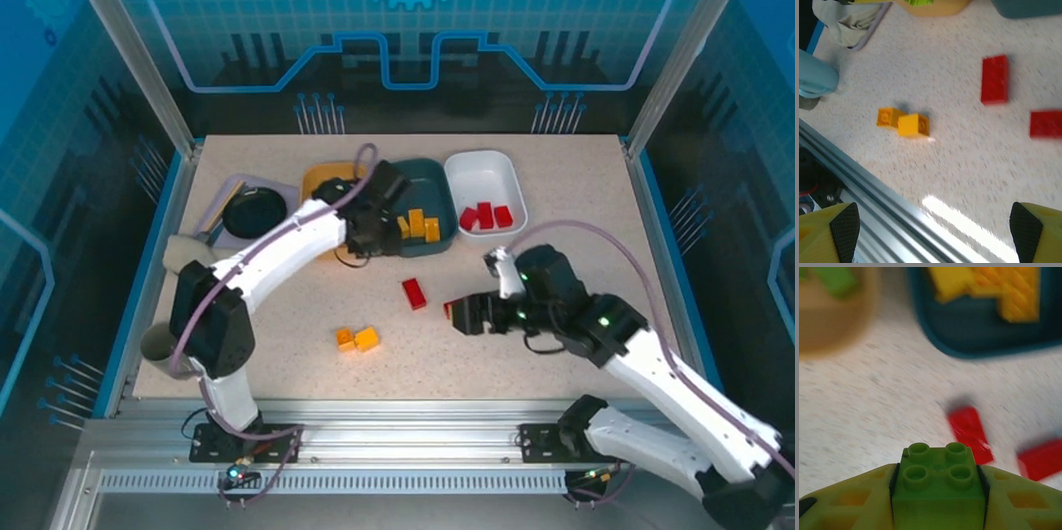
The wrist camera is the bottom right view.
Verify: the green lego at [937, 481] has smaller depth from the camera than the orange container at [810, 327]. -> Yes
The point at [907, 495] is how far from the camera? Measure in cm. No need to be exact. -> 7 centimetres
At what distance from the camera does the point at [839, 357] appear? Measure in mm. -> 216 millimetres
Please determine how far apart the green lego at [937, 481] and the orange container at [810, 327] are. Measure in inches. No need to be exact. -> 8 inches
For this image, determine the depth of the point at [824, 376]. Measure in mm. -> 216 millimetres
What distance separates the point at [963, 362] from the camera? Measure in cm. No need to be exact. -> 23 centimetres
